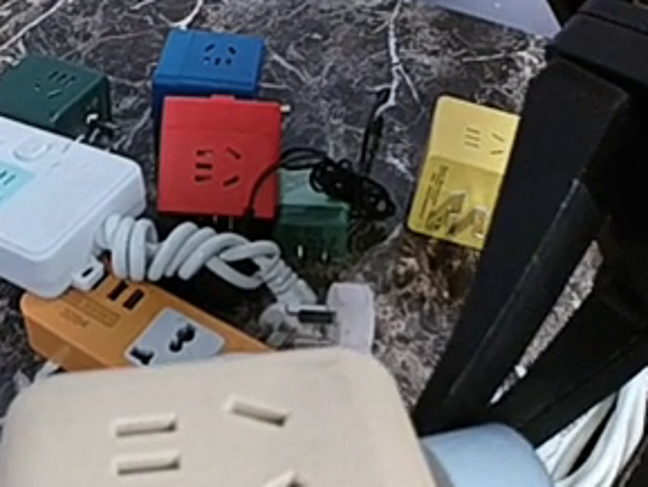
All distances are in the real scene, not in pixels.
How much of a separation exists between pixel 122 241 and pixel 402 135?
0.770 ft

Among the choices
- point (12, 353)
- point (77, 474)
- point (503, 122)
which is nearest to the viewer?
point (77, 474)

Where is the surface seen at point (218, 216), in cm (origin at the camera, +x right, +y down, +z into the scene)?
(-5.5, -1.4, 40.2)

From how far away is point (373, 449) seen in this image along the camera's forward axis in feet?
0.29

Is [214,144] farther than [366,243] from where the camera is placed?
No

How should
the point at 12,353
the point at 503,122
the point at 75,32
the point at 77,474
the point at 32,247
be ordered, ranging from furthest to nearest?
1. the point at 75,32
2. the point at 503,122
3. the point at 12,353
4. the point at 32,247
5. the point at 77,474

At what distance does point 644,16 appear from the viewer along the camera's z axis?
0.373 ft

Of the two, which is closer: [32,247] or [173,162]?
[32,247]

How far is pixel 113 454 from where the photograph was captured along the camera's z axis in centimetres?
8.6

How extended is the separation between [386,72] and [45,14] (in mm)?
269

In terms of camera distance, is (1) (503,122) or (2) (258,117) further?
(1) (503,122)

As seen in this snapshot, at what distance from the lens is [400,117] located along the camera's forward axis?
0.52m

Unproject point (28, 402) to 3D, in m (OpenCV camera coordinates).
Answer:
(-0.038, 0.020, 0.093)

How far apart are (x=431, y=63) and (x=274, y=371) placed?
0.51 metres

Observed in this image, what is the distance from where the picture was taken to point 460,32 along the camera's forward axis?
616 millimetres

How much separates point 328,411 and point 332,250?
325mm

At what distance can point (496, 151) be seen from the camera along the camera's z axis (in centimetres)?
41.5

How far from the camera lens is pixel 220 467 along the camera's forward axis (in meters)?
0.09

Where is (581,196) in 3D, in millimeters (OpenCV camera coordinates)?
(39, -8, 113)

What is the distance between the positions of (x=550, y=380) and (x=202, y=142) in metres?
0.27

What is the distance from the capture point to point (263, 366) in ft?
0.33

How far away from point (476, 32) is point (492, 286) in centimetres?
54.4

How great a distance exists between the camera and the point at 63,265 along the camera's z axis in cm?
33.4
